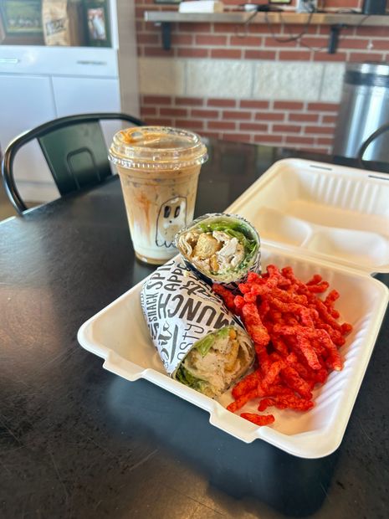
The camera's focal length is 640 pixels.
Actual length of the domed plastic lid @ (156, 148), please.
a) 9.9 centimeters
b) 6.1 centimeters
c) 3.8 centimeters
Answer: a
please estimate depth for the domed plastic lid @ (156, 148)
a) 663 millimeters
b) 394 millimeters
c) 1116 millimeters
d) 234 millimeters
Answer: a
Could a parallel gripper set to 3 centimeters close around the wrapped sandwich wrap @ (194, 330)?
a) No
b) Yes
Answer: a
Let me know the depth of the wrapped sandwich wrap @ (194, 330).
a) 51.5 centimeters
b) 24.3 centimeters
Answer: a
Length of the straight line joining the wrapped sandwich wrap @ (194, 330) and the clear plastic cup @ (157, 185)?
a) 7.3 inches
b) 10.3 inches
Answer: a
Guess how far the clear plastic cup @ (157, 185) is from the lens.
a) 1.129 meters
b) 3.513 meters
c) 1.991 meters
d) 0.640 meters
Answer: d
